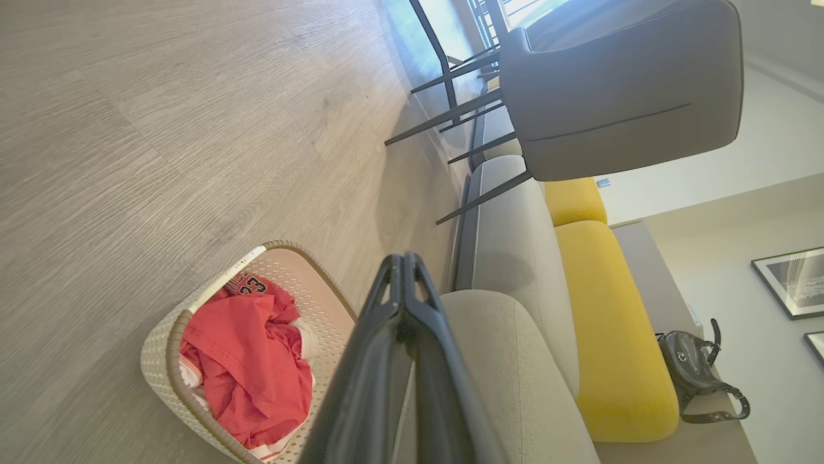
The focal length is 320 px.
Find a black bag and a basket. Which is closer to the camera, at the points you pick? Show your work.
Black bag: pixel (696, 382), depth ≈ 144.1 cm
Basket: pixel (279, 260), depth ≈ 46.6 cm
Depths: 46.6 < 144.1
Answer: basket
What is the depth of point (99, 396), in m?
0.33
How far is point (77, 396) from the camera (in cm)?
31.5
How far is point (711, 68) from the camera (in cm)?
66.9
